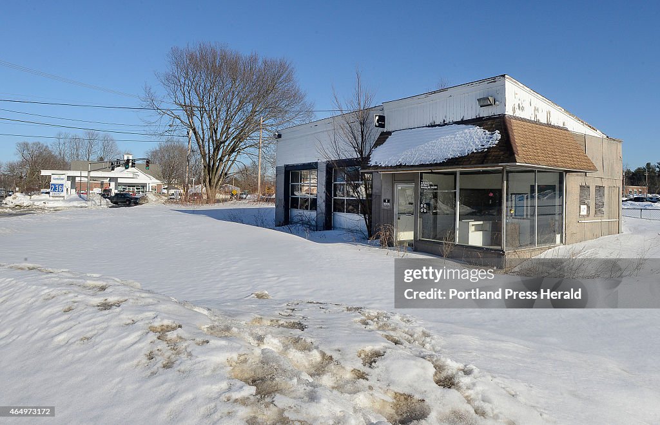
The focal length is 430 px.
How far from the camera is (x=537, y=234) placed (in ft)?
42.3

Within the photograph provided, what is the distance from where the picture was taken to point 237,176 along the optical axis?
54.7 m

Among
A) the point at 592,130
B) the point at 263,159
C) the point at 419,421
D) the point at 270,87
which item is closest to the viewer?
the point at 419,421

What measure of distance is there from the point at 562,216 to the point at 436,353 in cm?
1120

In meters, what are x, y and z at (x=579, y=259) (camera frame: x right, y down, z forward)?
(6.98, 1.33, 12.08)

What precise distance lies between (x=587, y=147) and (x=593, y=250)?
3.98m

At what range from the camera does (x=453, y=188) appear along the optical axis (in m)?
13.1

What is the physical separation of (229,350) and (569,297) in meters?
7.95

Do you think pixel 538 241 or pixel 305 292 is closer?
pixel 305 292

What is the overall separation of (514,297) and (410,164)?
5553mm

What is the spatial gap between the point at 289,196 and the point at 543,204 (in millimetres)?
14166

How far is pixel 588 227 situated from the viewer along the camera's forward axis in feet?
50.4

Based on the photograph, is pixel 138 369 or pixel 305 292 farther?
pixel 305 292

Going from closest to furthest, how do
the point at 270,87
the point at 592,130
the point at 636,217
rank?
1. the point at 592,130
2. the point at 636,217
3. the point at 270,87

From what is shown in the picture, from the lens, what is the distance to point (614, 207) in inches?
667

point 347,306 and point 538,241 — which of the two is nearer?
point 347,306

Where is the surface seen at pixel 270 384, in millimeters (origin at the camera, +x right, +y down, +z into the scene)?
(-519, 1501, 3752)

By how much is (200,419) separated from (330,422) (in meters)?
0.97

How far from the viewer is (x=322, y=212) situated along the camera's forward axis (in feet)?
68.8

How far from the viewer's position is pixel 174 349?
4.20 m

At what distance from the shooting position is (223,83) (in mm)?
39812

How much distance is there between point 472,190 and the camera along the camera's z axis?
12711mm

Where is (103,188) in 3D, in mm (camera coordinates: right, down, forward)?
(-35429, -3679, 67375)
